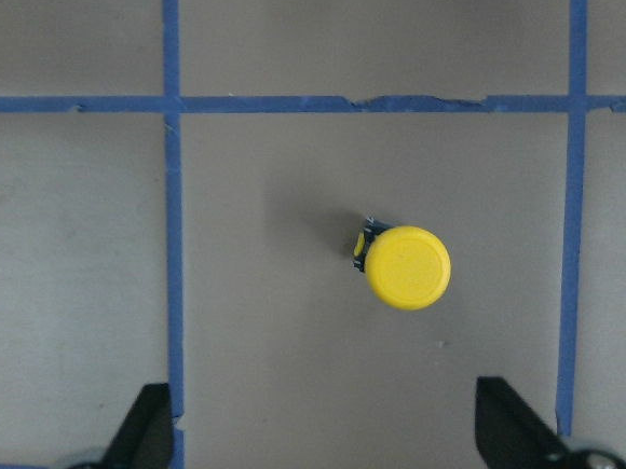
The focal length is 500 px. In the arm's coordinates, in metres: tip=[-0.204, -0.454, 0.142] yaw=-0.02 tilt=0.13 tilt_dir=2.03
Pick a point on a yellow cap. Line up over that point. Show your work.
Yellow cap: pixel (408, 261)
Spot straight below the gripper: (317, 303)
Offset right in the image ≈ 0.041 m
Offset up in the image ≈ 0.034 m
Image right, in the arm's axes = (cos(yaw), sin(yaw)) = (cos(-0.02), sin(-0.02)) = (1.000, -0.020)
Image up, in the arm's axes = (-sin(yaw), cos(yaw)) = (0.020, 1.000)
Move = offset right × image right + offset up × image up = 0.041 × (1.000, -0.020) + 0.034 × (0.020, 1.000) = (0.042, 0.033) m
Goal = tip + move = (-0.204, -0.454) + (0.042, 0.033) = (-0.162, -0.421) m
Distance to move = √(0.042² + 0.033²) = 0.053 m
Already lined up (within 0.02 m)? 0.053 ≥ 0.02, so no
